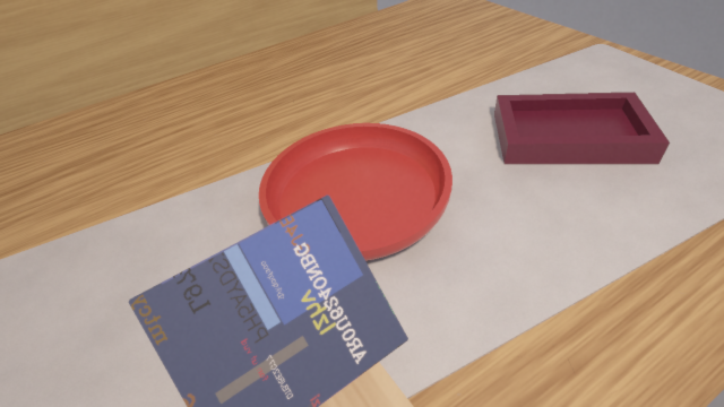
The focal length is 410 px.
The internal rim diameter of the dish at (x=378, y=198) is 12 cm.
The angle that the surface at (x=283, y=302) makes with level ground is 43°.
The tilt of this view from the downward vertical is 46°.
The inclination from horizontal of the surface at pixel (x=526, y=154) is 90°.
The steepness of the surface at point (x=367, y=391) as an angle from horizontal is 0°.
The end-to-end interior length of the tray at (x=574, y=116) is 9 cm.
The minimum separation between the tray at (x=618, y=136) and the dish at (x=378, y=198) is 5 cm.
